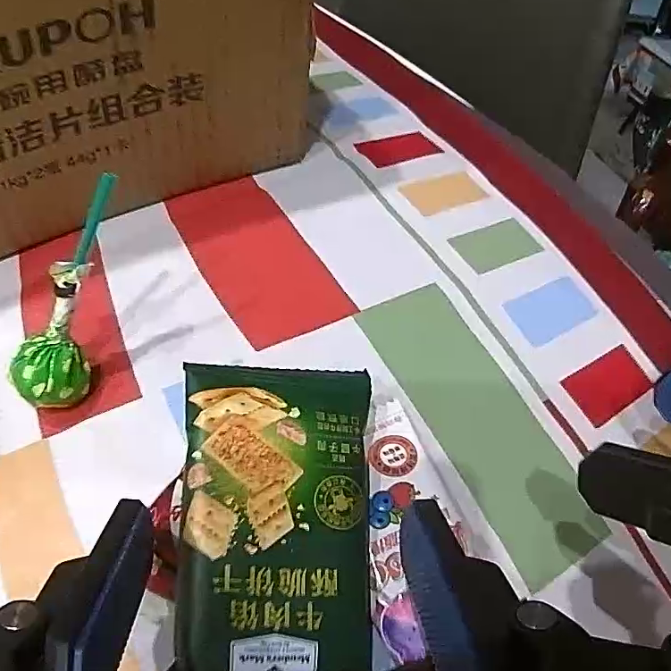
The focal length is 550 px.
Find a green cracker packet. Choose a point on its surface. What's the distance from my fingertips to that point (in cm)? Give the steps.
Where the fingertips would meet: at (274, 513), depth ~ 13.1 cm
Green cracker packet: at (274, 591), depth ~ 12.1 cm
Forward = object depth - fingertip depth = 12.1 - 13.1 = -1.0 cm
Right of the fingertips ~ 0.0 cm
Down from the fingertips ~ 1.7 cm
Total distance = sqrt(forward**2 + right**2 + down**2) = sqrt((-1.0)**2 + 0.0**2 + 1.7**2) = 2.0 cm
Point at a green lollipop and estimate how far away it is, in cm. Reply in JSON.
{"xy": [51, 370], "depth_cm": 15.6}
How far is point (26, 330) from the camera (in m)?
0.188
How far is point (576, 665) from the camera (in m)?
0.062
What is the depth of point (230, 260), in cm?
20.6
